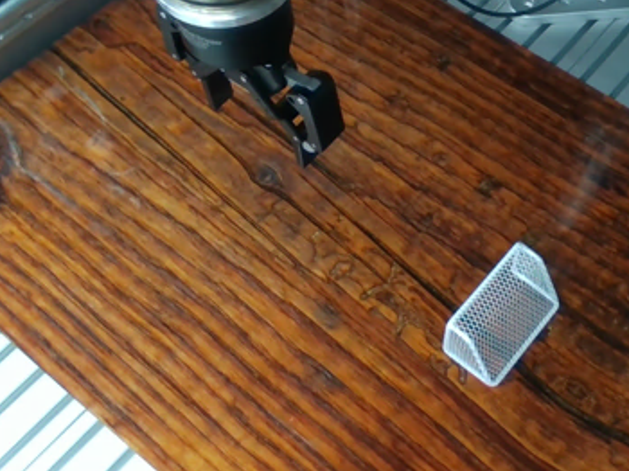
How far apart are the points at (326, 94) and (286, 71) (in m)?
0.030
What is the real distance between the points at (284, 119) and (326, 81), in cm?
5.0
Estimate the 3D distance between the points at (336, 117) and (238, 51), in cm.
8.8
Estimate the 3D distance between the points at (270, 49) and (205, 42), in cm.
4.1
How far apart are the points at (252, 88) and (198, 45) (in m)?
0.053
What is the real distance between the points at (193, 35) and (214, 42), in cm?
1.5
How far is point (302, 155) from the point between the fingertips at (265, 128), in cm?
5.2
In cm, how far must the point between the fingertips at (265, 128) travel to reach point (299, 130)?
7.3
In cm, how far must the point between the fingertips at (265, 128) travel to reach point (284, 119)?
7.6
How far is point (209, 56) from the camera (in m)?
0.525
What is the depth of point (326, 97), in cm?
55.6
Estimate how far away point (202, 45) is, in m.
0.519
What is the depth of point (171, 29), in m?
0.593
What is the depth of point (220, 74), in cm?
63.8
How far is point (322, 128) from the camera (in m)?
0.582
